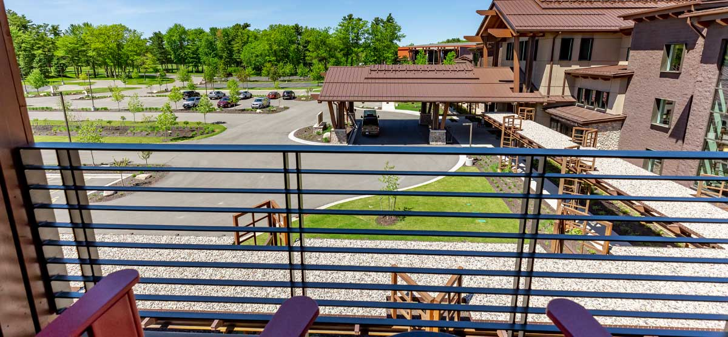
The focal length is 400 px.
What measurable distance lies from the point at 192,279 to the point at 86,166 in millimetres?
974

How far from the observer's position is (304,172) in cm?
236

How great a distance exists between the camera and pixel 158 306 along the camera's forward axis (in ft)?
20.8

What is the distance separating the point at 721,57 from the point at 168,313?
674 inches

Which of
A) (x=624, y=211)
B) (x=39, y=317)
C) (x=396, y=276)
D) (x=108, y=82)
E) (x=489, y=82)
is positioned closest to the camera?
(x=39, y=317)

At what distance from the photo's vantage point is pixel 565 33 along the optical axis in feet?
75.7

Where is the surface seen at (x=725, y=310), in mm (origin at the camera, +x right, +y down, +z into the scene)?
(6291, 2462, 6867)

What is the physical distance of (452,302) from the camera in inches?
269

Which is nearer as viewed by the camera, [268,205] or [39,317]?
[39,317]

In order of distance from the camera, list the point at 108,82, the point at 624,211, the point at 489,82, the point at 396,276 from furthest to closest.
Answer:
1. the point at 108,82
2. the point at 489,82
3. the point at 624,211
4. the point at 396,276

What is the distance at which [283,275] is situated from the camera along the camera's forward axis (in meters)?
8.05

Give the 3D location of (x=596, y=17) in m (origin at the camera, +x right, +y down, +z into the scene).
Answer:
(13.67, -8.90, 23.22)

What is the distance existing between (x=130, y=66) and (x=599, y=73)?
69458 millimetres

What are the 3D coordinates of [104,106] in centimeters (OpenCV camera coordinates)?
(-2550, -611, 3884)

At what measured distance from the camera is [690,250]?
9.10 metres

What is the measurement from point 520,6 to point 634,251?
64.8 feet

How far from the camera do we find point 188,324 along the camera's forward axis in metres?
4.21

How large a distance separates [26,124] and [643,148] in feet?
68.2

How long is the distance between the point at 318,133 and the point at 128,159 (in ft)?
34.7

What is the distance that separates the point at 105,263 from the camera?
2.68 meters

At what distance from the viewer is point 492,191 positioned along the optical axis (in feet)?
52.6

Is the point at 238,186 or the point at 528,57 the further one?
the point at 528,57

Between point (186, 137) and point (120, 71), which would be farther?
point (120, 71)
